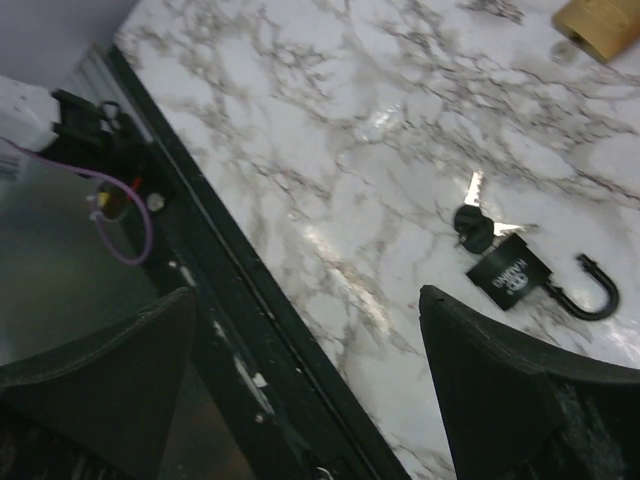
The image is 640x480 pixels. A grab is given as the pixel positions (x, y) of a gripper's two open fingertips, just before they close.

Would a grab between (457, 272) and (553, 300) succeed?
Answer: Yes

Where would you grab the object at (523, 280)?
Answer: [[476, 301], [544, 245]]

